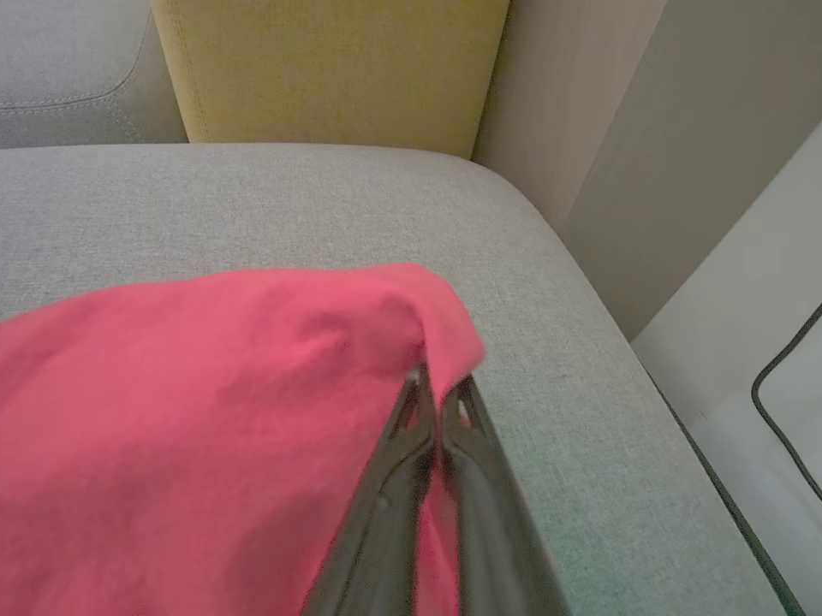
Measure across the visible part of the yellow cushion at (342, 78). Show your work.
True span ≈ 29.9 cm
Opposite edges: (172, 78), (489, 78)
Apparent span = 489 - 172 = 317 px
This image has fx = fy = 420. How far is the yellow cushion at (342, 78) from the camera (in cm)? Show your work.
Distance = focal length · true span / apparent span = 420 · 29.9 / 317 = 39.6 cm
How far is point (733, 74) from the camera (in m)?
0.306
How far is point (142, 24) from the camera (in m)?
0.488
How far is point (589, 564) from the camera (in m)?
0.167
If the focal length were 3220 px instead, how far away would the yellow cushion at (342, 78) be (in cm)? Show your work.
Distance = focal length · true span / apparent span = 3220 · 29.9 / 317 = 303.7 cm
